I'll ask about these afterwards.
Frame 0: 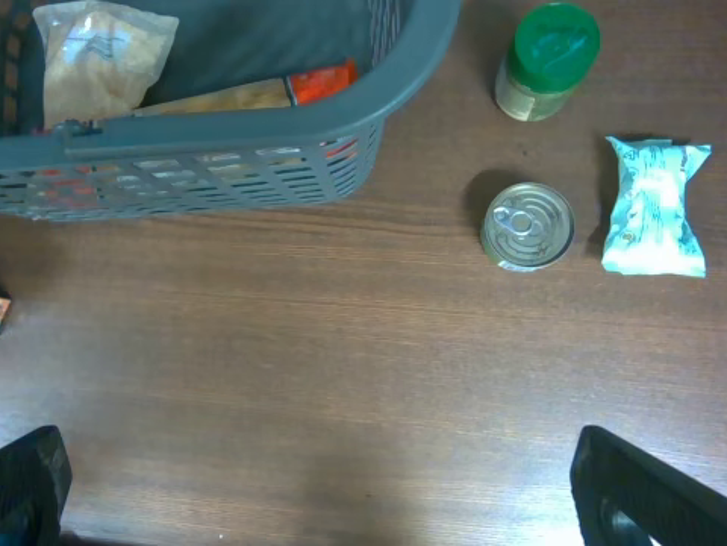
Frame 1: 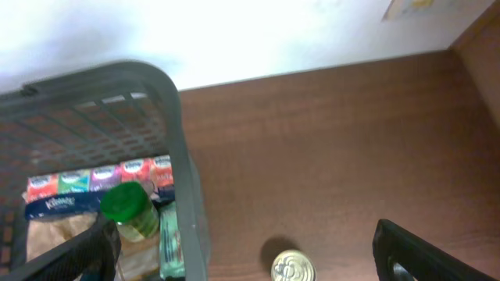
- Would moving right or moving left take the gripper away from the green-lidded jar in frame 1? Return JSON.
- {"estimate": "right"}
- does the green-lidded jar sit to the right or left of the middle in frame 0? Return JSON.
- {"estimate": "right"}
